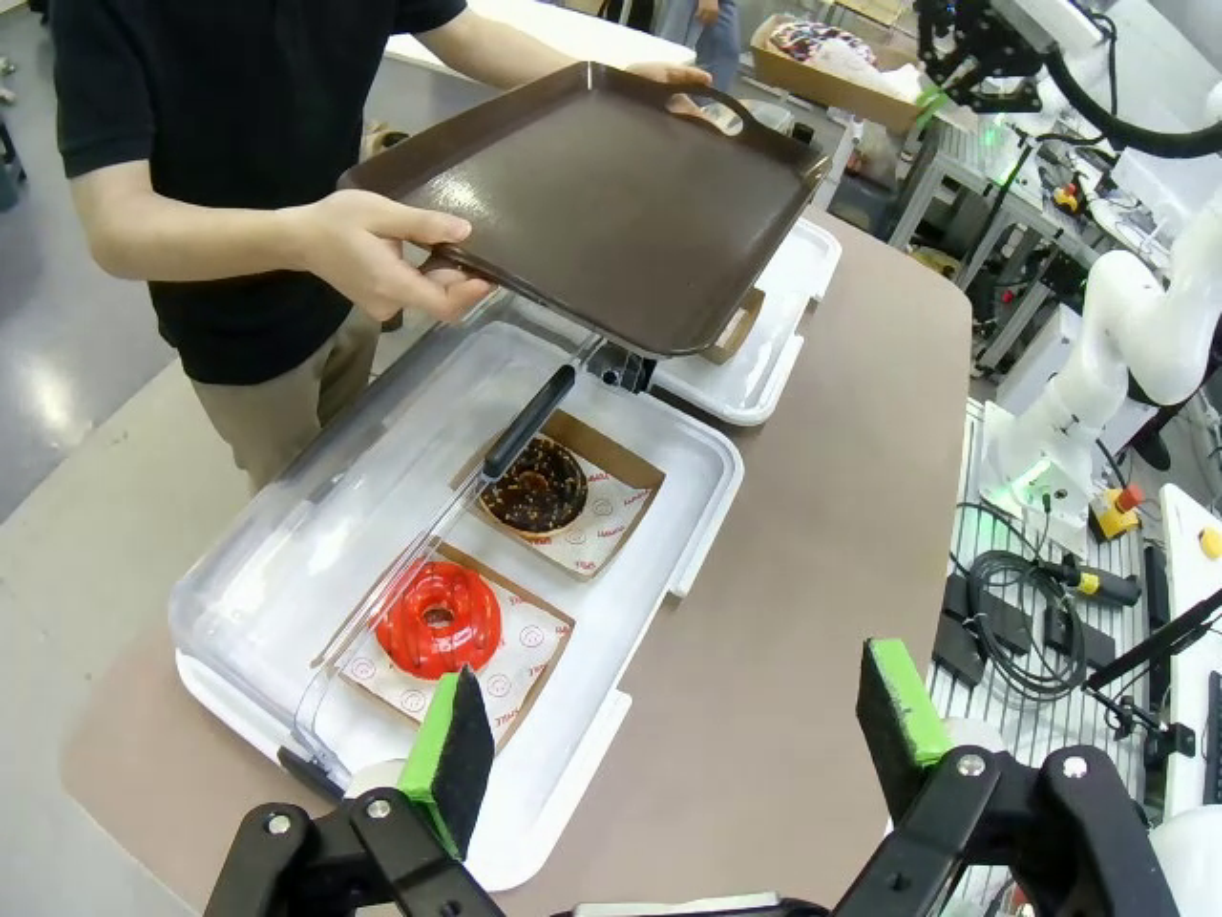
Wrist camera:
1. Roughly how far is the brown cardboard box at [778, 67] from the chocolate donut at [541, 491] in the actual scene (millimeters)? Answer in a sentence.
The direct distance between the brown cardboard box at [778, 67] and the chocolate donut at [541, 491] works out to 398 millimeters.
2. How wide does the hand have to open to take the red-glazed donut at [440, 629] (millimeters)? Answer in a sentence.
The true width of the red-glazed donut at [440, 629] is 79 millimeters.
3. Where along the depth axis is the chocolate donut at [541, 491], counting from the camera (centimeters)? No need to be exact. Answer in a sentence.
In camera coordinates, the chocolate donut at [541, 491] has a depth of 57 centimeters.
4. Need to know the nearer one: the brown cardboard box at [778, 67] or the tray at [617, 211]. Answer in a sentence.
Comparing how far the brown cardboard box at [778, 67] and the tray at [617, 211] are from the camera, the nearer is the brown cardboard box.
